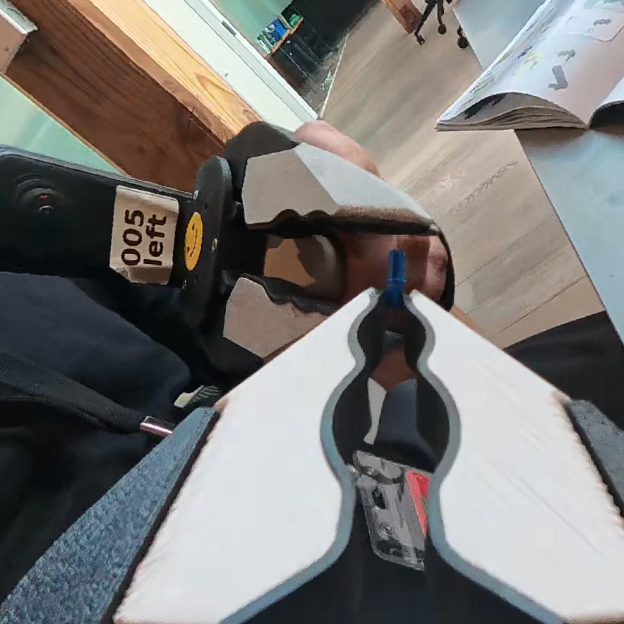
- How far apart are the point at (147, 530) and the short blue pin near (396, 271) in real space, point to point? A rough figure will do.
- 8 centimeters
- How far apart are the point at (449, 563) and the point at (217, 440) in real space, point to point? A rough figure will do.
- 4 centimeters
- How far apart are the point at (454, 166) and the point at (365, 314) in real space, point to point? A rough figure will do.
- 238 centimeters
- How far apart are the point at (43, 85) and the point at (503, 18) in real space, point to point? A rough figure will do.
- 69 centimeters
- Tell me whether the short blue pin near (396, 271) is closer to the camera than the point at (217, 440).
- Nope
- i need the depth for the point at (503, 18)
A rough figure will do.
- 51 centimeters
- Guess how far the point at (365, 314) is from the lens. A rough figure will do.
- 12 centimeters
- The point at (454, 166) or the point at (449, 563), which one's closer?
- The point at (449, 563)
